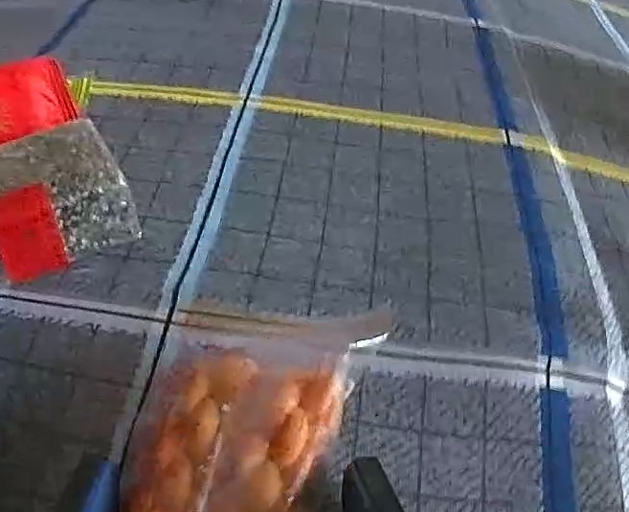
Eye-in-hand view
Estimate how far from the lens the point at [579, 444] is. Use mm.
137 mm.
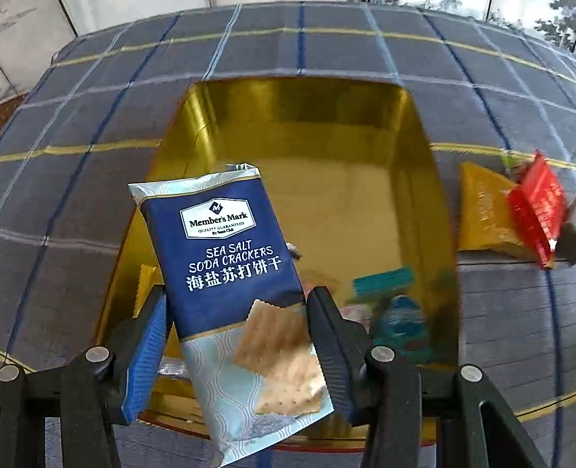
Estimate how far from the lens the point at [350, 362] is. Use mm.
78 mm.
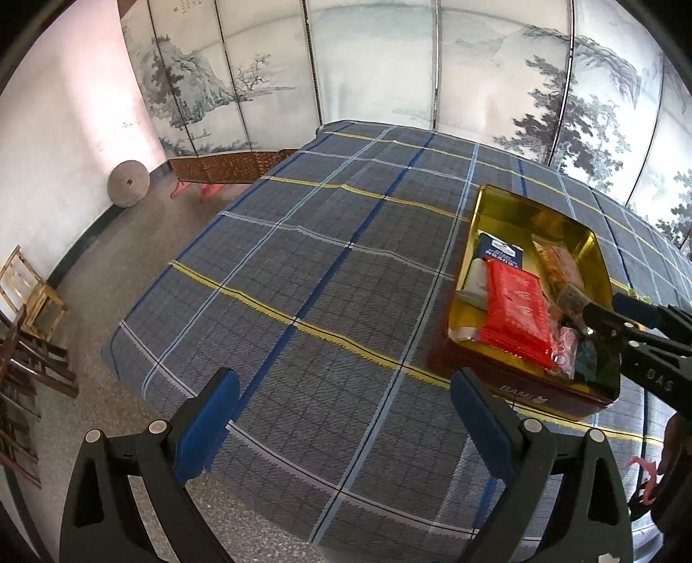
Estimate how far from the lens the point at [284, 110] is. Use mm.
1030 mm.
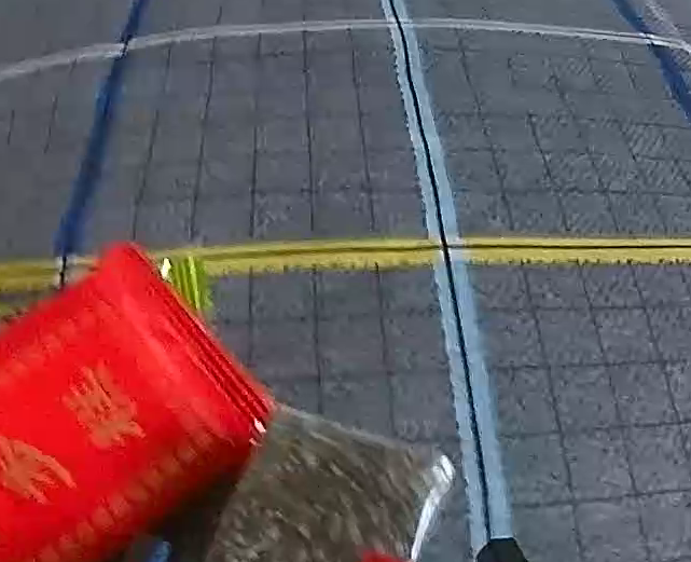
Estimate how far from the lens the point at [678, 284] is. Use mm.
171 mm.
